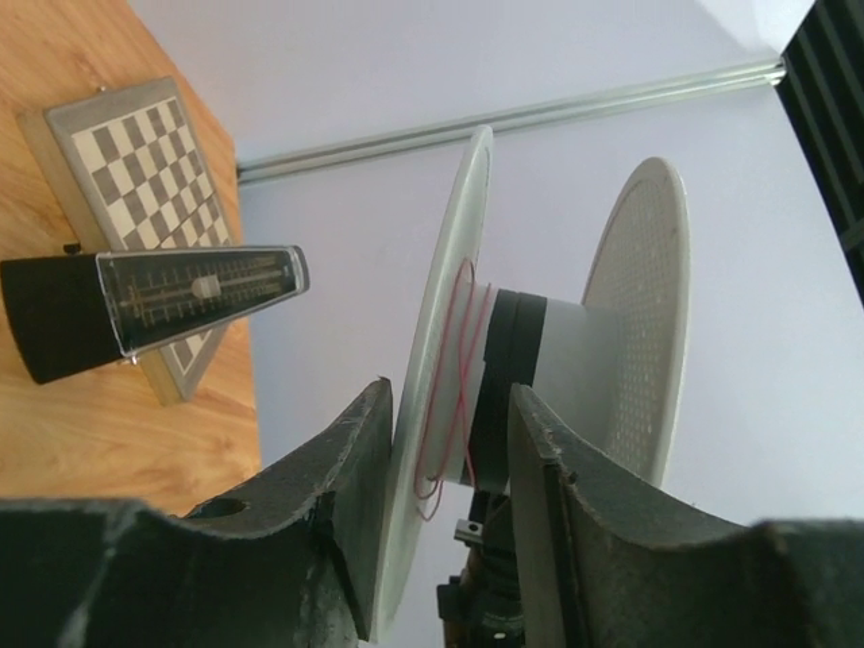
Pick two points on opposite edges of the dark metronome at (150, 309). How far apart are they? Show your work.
Actual size ≈ 19.2 cm
Edge pixels: (10, 323), (289, 297)
Apparent size = √((289 − 10)² + (323 − 297)²) = 280 px
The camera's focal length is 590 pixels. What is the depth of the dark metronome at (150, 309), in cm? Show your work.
Distance from the camera = focal length × actual size / apparent size = 590 × 19.2 / 280 = 40.5 cm
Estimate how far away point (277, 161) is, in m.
1.002
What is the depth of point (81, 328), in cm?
41.2
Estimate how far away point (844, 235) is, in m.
2.463
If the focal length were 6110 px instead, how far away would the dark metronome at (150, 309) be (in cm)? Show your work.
Distance from the camera = focal length × actual size / apparent size = 6110 × 19.2 / 280 = 419.0 cm
